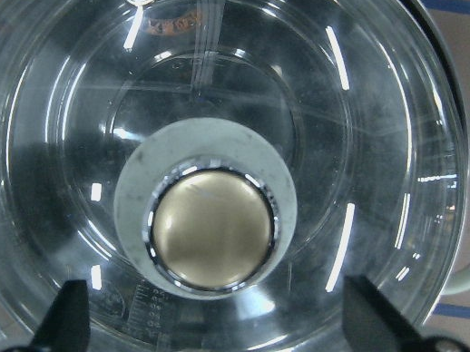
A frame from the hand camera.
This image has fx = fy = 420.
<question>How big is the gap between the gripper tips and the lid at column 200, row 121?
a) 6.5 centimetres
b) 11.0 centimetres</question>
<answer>a) 6.5 centimetres</answer>
